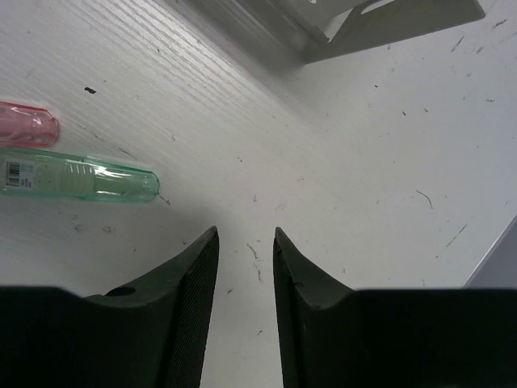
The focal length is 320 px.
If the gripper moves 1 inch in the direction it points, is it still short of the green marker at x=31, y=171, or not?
yes
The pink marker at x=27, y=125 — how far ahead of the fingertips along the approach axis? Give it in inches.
2.1
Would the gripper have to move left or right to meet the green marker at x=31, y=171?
left
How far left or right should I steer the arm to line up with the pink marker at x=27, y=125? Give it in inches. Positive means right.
-4.6
